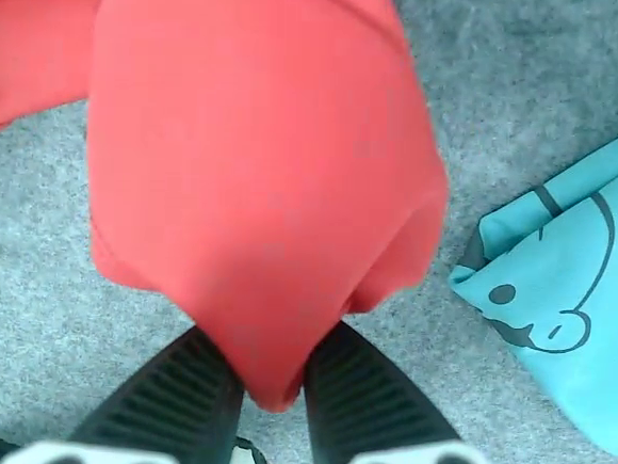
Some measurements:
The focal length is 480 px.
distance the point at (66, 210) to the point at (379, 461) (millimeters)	193
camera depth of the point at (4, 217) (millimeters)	220
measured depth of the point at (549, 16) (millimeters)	182
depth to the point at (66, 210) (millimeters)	218
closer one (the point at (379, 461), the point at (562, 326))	point at (379, 461)
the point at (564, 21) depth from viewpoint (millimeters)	183
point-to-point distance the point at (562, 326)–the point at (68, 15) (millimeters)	238
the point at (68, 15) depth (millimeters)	183
